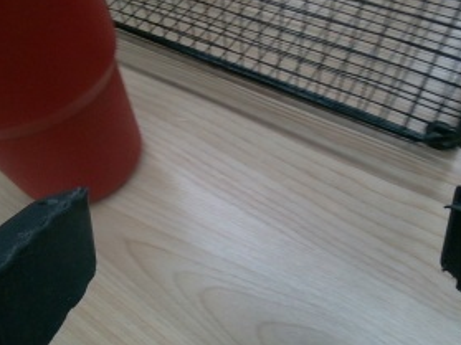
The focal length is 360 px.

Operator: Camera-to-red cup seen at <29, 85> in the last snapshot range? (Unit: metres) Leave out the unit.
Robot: 0.123
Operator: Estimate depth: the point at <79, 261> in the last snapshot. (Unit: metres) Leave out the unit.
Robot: 0.080
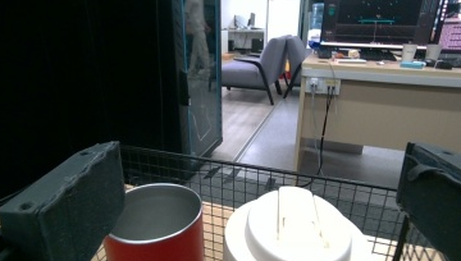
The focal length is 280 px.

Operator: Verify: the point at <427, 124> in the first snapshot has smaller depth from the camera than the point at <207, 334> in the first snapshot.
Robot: no
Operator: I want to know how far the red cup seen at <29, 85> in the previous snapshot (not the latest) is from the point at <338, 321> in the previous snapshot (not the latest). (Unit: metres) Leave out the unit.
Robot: 0.152
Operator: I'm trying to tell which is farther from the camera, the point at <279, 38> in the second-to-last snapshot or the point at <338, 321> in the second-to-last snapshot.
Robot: point at <279, 38> in the second-to-last snapshot
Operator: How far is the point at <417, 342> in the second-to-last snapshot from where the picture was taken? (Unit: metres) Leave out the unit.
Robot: 0.146
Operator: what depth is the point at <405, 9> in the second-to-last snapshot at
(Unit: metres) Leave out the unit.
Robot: 0.279
